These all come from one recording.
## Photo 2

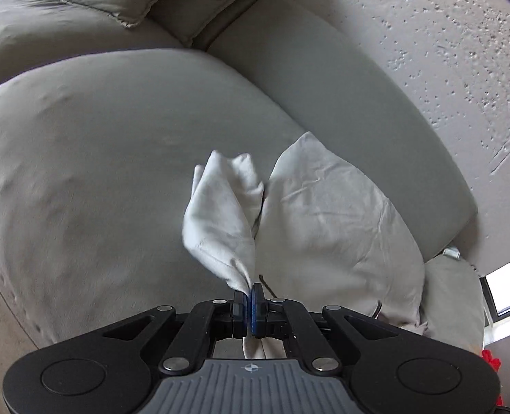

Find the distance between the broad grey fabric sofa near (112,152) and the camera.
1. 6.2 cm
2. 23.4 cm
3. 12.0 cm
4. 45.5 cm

2

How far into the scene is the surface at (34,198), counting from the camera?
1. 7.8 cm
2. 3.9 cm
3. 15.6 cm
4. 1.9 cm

3

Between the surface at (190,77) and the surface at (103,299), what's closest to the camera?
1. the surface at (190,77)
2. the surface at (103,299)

2

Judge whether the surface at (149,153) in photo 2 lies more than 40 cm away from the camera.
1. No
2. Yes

1

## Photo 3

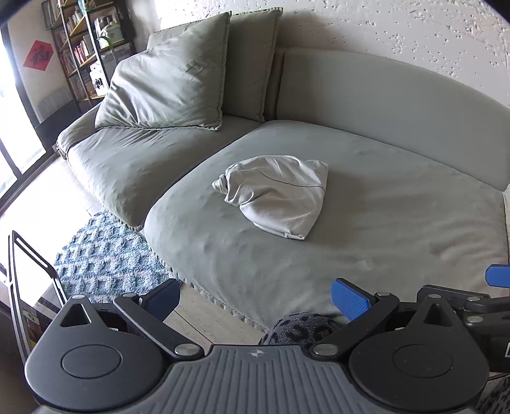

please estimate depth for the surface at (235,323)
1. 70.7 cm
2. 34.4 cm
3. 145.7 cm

1

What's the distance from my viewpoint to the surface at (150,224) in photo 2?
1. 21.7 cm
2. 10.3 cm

1

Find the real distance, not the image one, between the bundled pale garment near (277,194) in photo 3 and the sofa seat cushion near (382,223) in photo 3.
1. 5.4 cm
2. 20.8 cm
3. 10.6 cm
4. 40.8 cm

2

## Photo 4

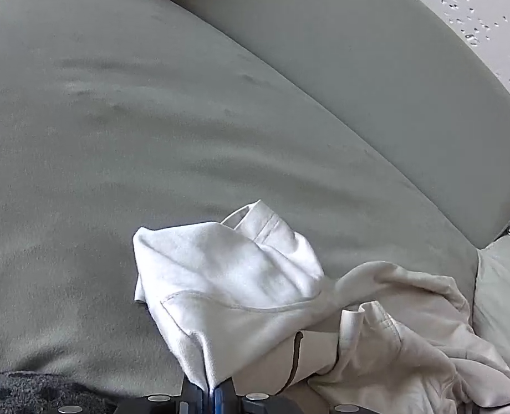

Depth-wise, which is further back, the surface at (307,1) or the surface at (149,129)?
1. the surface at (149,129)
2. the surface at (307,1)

2

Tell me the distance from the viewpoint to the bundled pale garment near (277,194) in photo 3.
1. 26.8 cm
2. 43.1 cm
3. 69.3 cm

2

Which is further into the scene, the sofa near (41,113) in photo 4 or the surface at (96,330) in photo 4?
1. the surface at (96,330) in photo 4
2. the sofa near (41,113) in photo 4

2

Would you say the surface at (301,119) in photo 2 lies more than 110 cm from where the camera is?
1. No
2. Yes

1

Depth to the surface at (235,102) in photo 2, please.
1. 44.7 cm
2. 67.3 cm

1

